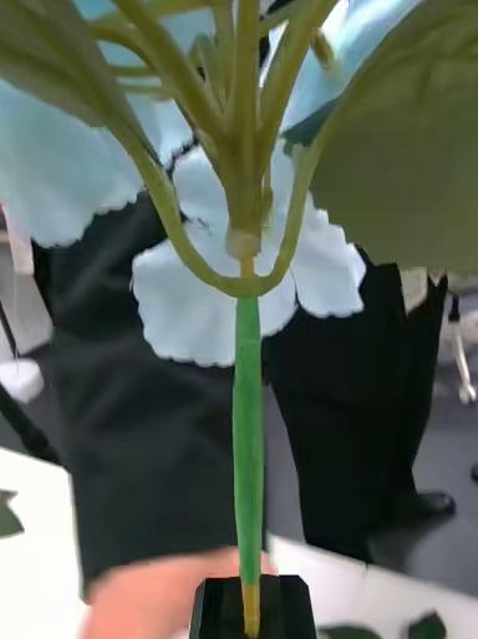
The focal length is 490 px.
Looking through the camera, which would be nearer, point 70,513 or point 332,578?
point 332,578

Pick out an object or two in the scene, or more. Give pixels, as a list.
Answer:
- blue flower [235,285]

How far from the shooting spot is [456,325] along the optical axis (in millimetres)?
2004

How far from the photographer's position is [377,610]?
0.393 metres

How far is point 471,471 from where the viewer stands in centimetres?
152.2

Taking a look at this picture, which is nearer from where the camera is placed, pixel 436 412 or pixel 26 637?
pixel 26 637

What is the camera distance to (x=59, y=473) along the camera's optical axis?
0.608m

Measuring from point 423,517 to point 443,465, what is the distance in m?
0.246

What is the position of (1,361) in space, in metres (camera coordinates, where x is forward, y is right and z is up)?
(2.540, -1.237, -0.223)

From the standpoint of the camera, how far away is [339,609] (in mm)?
398

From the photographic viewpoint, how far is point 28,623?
421mm

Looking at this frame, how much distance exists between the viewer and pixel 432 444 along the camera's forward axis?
1.672 m

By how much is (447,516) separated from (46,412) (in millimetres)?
1632

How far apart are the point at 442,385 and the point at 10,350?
6.973ft

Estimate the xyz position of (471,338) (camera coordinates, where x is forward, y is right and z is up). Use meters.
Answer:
(2.027, 0.969, -0.079)

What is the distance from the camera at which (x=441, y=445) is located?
1.660m

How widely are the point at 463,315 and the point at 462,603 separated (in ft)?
7.022
